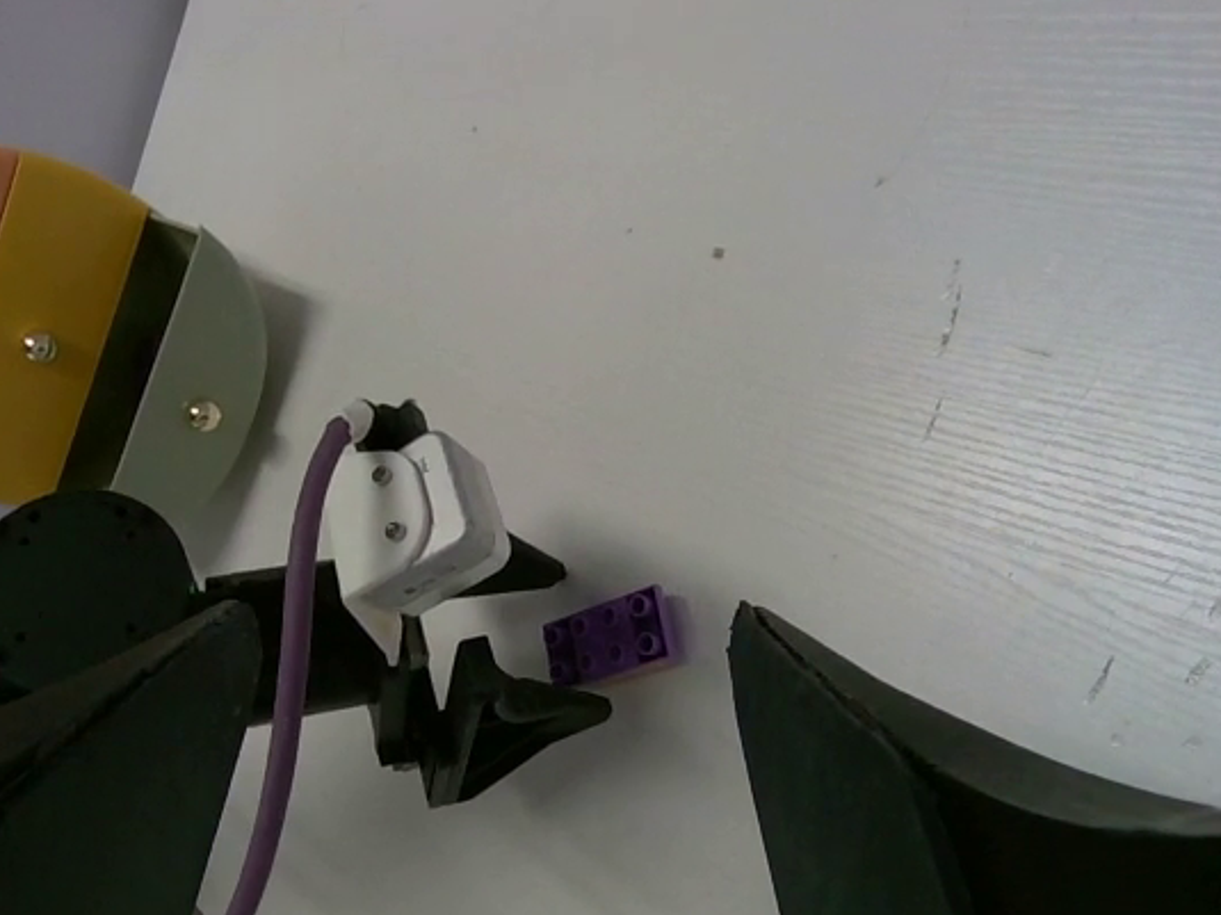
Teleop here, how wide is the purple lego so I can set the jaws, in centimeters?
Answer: Approximately 3.1 centimetres.
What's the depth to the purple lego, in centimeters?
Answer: Approximately 38.2 centimetres.
